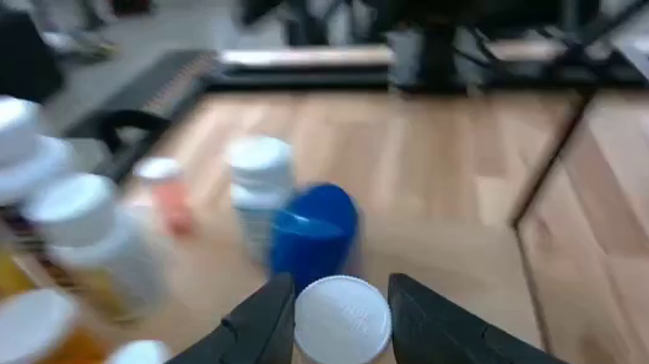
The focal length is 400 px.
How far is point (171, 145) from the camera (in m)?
0.534
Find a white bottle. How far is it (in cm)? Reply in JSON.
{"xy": [97, 246], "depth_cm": 23.1}
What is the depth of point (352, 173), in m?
0.438
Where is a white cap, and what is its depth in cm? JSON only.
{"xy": [342, 313], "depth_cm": 10.1}
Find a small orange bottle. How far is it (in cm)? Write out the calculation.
Pixel: (160, 170)
Opposite edges: (151, 158), (191, 228)
Apparent size = sqrt((191 - 151)^2 + (228 - 158)^2) = 81 px
Real size: about 6.4 cm
Distance = focal length * real size / apparent size = 400 * 6.4 / 81 = 31.6 cm
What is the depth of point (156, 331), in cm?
26.3
